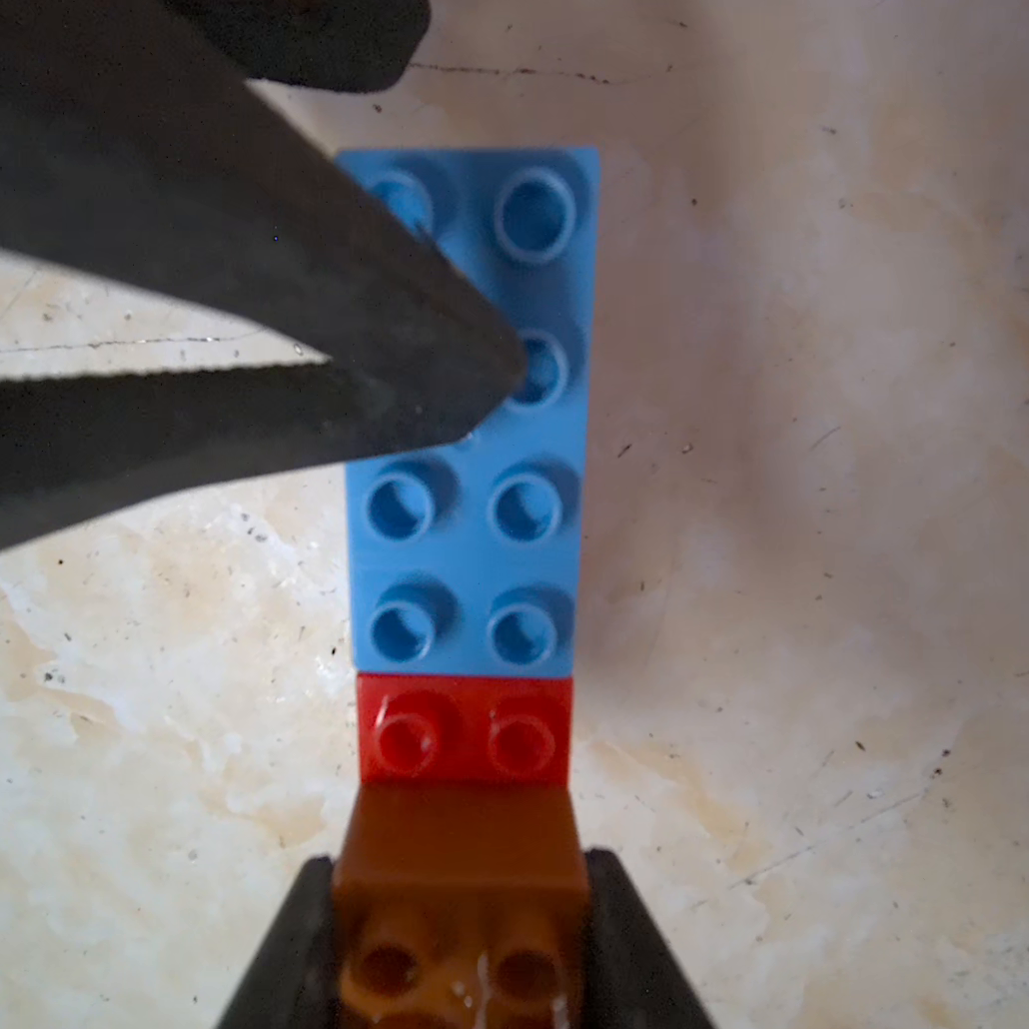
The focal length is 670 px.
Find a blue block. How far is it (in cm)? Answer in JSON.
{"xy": [462, 519], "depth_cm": 9.0}
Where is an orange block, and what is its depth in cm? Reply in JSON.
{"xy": [462, 894], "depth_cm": 8.3}
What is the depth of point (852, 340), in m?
0.16
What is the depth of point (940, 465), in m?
0.16
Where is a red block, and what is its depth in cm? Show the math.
Pixel: (442, 727)
Opposite edges: (463, 782), (464, 678)
Span in the image = sqrt((464 - 463)^2 + (782 - 678)^2) = 104 px
Physical span ≈ 1.5 cm
Distance from the camera = focal length * physical span / span in the image = 670 * 1.5 / 104 = 9.7 cm
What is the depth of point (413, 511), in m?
0.09
